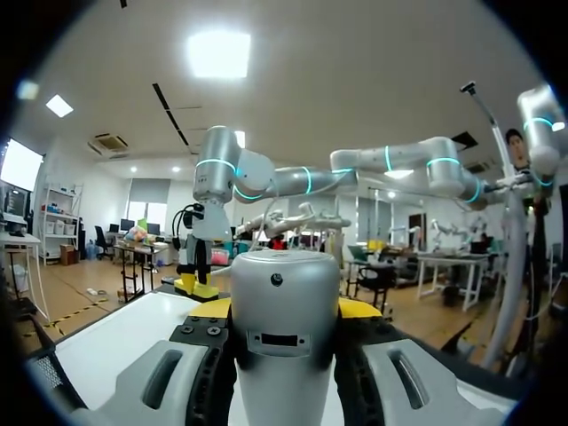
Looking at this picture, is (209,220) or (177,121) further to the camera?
(177,121)

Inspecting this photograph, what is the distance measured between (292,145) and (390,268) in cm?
258.2

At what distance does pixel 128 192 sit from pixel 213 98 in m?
4.112

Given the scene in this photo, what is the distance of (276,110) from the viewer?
224.5cm

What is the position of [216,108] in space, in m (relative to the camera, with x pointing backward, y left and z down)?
(-2.123, 0.980, -1.521)

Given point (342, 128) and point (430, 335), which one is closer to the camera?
point (430, 335)

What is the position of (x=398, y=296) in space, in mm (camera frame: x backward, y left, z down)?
(-2744, -1980, 1389)

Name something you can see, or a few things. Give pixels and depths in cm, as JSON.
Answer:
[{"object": "probe", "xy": [284, 337], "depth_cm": 6.6}]

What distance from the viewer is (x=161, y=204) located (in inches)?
161.75

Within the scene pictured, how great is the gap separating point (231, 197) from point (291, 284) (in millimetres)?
385

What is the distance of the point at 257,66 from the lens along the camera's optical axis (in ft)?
4.713

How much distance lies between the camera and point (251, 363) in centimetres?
6.6

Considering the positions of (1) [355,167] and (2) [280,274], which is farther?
(1) [355,167]

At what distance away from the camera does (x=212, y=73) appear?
4.610 feet

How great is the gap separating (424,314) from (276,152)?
3.727 meters

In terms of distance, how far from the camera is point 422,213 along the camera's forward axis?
4521mm

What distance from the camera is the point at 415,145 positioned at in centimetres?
49.9

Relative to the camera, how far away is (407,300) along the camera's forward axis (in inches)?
98.17
